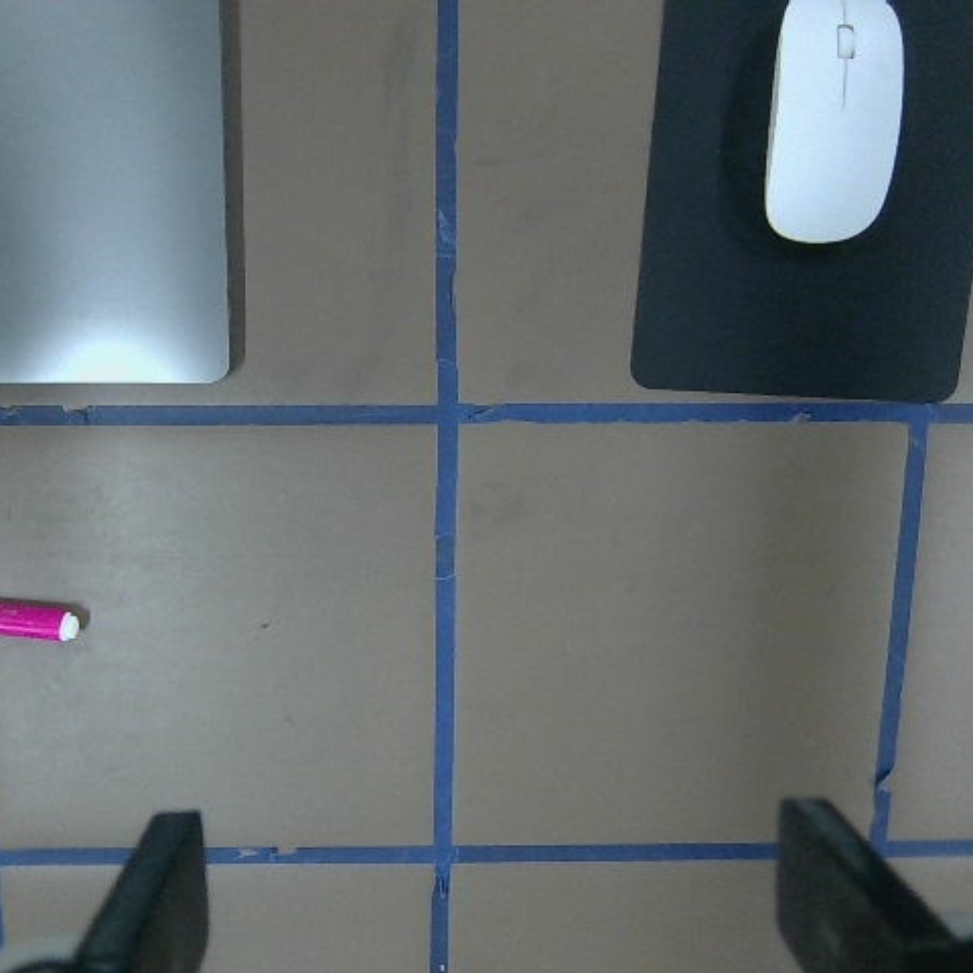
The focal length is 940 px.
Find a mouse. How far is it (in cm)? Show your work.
Location: (838, 114)
Edges: (772, 116), (901, 126)
Apparent span = √((901 - 772)² + (126 - 116)²) = 129 px
Real span ≈ 6.0 cm
Depth = focal length · real span / apparent span = 940 · 6.0 / 129 = 43.7 cm
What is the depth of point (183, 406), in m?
0.467
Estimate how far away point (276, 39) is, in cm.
43.9
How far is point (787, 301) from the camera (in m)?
0.463
